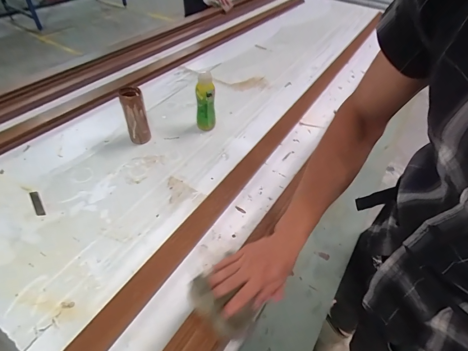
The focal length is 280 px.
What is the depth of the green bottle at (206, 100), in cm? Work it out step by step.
Opposite edges: (204, 71), (205, 131)
Real size ~ 17.9 cm
Size in pixels = sqrt((205 - 204)**2 + (131 - 71)**2) = 60 px
Depth = focal length * real size / size in pixels = 280 * 17.9 / 60 = 83.5 cm
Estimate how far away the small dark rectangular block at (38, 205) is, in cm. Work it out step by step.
Opposite edges: (33, 191), (41, 215)
Real size ~ 6.0 cm
Size in pixels = sqrt((41 - 33)**2 + (215 - 191)**2) = 25 px
Depth = focal length * real size / size in pixels = 280 * 6.0 / 25 = 67.2 cm
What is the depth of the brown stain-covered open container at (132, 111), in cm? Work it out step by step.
Opposite edges: (128, 86), (142, 144)
Real size ~ 16.9 cm
Size in pixels = sqrt((142 - 128)**2 + (144 - 86)**2) = 60 px
Depth = focal length * real size / size in pixels = 280 * 16.9 / 60 = 78.9 cm
